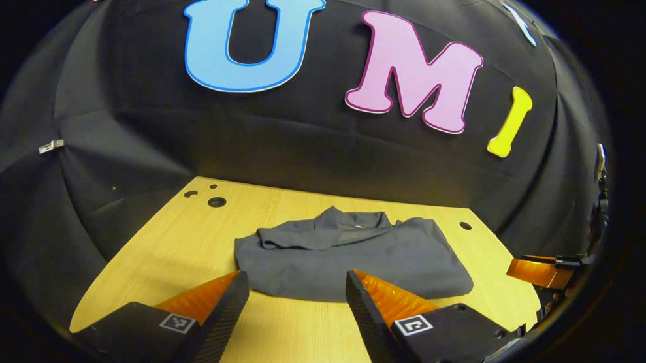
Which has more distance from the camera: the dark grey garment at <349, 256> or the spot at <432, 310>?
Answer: the dark grey garment at <349, 256>
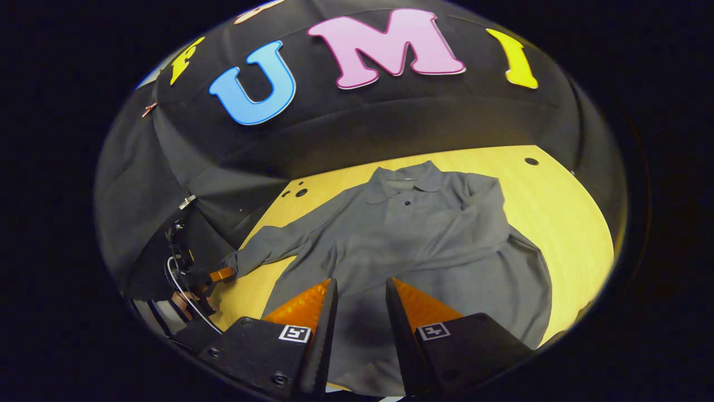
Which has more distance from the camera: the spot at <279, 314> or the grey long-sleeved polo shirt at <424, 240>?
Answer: the grey long-sleeved polo shirt at <424, 240>
